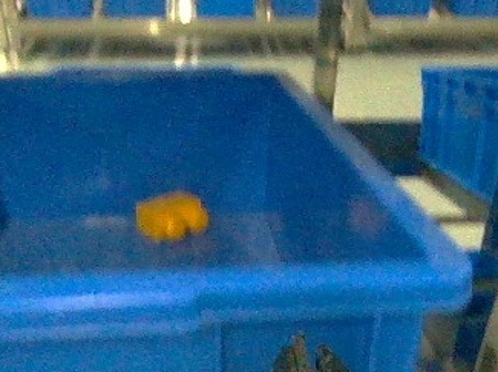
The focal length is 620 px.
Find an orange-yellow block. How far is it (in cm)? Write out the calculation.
Position in the image: (172, 215)
Edge pixels: (138, 227), (204, 207)
Apparent span = sqrt((204 - 138)^2 + (227 - 207)^2) = 69 px
True span ≈ 7.5 cm
Distance = focal length * true span / apparent span = 620 * 7.5 / 69 = 67.4 cm
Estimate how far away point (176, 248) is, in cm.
65.3
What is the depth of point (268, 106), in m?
0.690
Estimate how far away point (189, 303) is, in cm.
23.1
